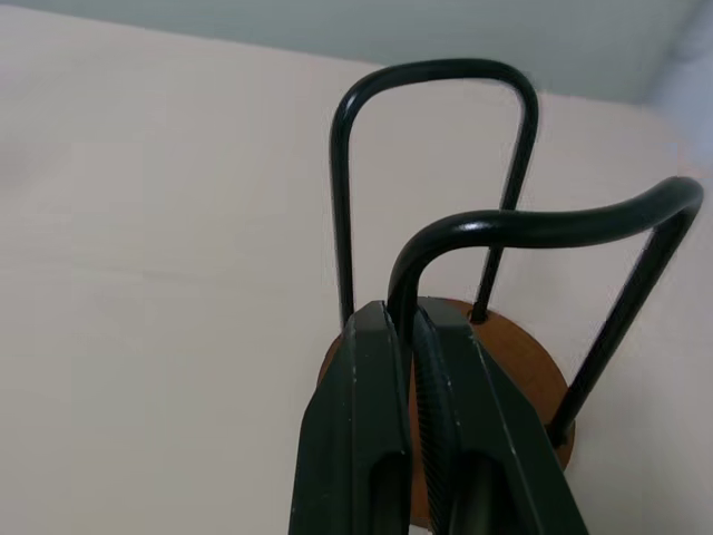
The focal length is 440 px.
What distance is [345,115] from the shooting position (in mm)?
109

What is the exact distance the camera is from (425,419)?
0.244 feet

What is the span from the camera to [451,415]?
6.3cm

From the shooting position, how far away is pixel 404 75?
0.11m

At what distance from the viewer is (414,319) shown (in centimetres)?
8.5

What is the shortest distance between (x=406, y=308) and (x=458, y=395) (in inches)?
0.91

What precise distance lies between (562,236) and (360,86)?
0.209 feet

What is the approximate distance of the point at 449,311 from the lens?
83 mm

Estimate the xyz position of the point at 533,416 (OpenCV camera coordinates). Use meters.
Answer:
(0.027, 0.022, 0.064)

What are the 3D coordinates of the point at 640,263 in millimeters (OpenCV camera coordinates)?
(66, -1, 99)

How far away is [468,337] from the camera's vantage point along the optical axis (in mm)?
75

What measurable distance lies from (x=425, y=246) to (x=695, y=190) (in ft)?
0.16

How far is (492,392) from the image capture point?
0.216 feet

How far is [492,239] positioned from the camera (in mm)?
67

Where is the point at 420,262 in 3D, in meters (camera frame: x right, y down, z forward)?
(0.012, -0.001, 0.078)

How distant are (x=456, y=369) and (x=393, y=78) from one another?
0.235ft

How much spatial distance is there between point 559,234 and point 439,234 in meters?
0.02
